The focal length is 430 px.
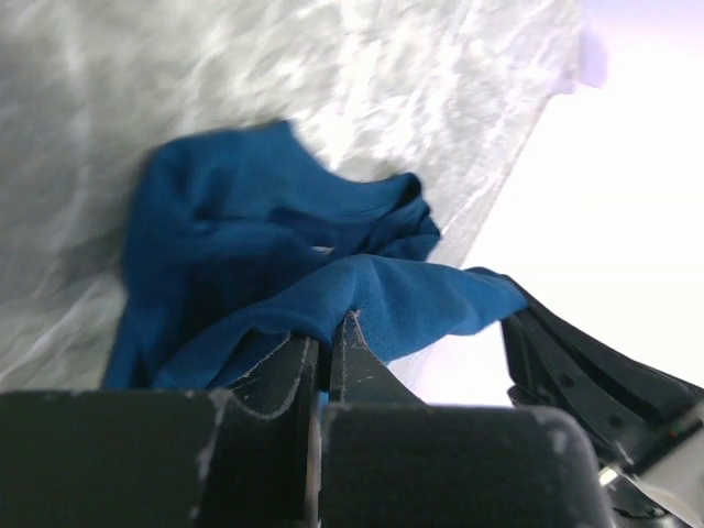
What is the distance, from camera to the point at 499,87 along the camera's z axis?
1.220 feet

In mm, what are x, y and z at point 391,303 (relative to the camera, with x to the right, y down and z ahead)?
(17, 15, 175)

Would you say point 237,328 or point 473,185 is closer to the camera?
point 237,328

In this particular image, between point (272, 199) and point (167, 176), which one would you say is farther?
point (272, 199)

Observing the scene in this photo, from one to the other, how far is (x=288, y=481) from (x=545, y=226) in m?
0.586

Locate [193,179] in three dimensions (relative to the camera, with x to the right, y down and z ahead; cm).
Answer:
(-5.1, -2.8, 14.0)

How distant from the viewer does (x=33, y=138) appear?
101 millimetres

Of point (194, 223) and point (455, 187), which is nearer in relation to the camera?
point (194, 223)

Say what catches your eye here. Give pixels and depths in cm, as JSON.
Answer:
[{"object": "blue cloth", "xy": [363, 297], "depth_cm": 16.1}]

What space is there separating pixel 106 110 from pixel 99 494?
0.110 metres

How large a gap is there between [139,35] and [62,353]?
0.100 m

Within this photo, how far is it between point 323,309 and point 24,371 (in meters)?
0.093

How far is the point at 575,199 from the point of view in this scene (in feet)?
1.819

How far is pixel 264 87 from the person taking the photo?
152mm

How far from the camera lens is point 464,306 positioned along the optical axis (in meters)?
0.212

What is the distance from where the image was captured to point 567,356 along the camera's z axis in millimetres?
259

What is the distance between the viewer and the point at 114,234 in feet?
0.433

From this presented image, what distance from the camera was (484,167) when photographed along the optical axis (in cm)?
46.9
